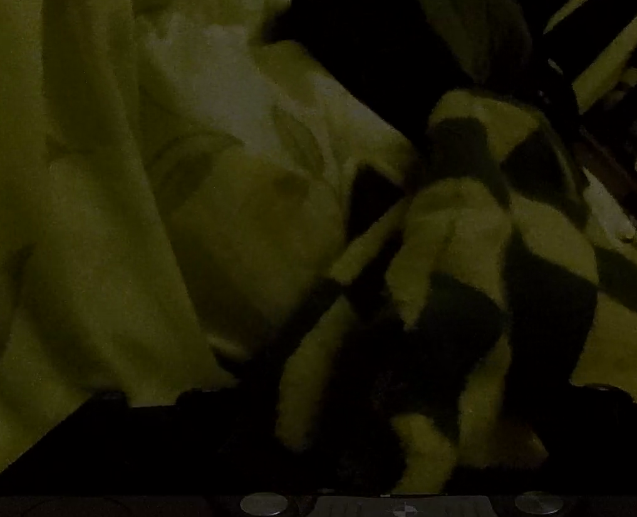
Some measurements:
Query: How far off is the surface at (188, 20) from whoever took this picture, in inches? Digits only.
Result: 6.6
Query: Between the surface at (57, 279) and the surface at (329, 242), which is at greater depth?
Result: surface at (329, 242)
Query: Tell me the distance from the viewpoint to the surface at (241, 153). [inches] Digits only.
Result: 5.9
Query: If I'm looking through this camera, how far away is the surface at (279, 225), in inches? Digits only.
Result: 5.9
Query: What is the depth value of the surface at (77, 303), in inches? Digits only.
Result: 3.9
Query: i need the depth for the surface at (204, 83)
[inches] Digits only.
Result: 6.1
